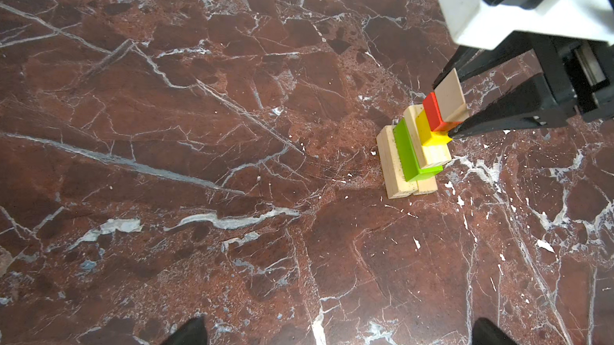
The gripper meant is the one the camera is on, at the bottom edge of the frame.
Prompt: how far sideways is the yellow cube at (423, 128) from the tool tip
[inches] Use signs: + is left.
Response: -3.2

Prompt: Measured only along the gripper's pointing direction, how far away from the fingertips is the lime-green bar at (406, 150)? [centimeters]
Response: 20.6

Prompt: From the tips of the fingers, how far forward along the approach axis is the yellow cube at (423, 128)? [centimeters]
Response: 18.4

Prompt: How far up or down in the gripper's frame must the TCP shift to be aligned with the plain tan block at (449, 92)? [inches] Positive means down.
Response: -2.2

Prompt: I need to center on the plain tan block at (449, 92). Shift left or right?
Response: right

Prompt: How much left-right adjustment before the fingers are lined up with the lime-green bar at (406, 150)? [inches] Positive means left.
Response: -2.9

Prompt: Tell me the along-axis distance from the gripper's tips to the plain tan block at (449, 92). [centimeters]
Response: 16.2

